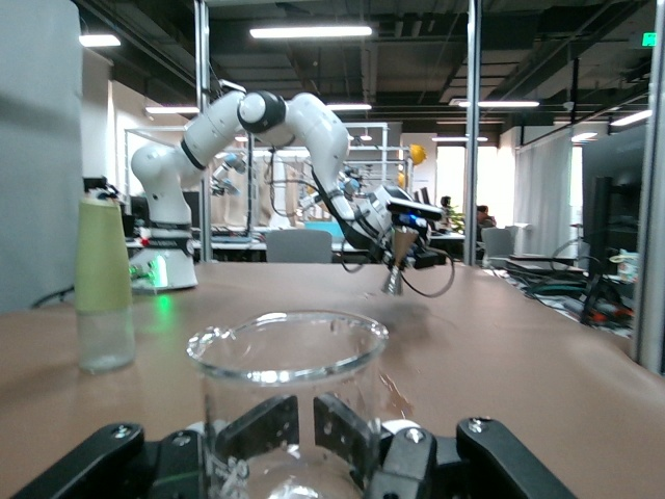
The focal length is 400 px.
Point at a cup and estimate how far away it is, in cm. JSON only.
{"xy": [289, 378], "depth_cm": 9.8}
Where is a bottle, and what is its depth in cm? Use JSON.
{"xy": [102, 285], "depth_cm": 54.2}
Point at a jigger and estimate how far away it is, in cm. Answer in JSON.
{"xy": [405, 236], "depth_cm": 82.5}
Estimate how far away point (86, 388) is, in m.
0.506
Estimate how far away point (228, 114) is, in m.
1.001
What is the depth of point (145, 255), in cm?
110.6
